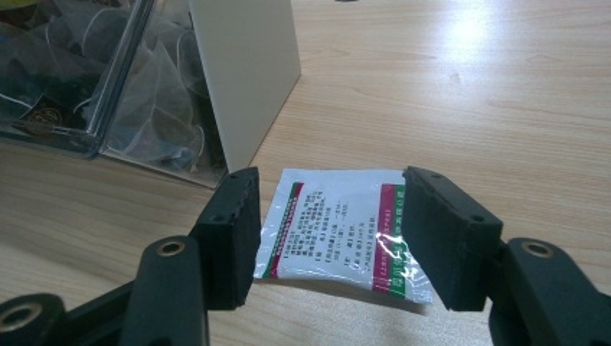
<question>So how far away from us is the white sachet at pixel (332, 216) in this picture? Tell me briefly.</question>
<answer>The depth is 16.2 cm.</answer>
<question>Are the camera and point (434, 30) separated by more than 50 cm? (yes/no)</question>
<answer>no</answer>
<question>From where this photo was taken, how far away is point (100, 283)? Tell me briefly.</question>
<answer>16.5 cm from the camera.</answer>
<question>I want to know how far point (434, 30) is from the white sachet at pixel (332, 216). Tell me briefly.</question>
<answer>I get 21.6 cm.</answer>
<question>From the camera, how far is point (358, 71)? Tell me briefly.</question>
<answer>Around 25.6 cm.</answer>
